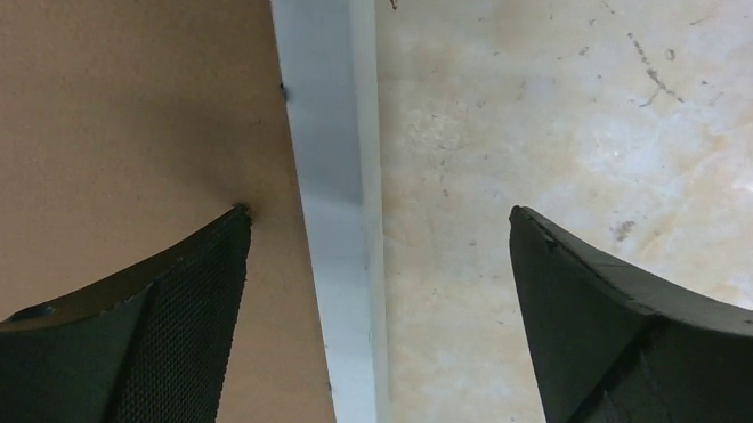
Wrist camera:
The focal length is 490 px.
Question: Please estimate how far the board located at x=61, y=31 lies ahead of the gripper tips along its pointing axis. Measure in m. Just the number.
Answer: 0.053

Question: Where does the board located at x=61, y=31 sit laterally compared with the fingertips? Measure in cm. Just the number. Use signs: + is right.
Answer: -10.5

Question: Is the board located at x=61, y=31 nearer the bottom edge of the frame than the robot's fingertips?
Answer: no

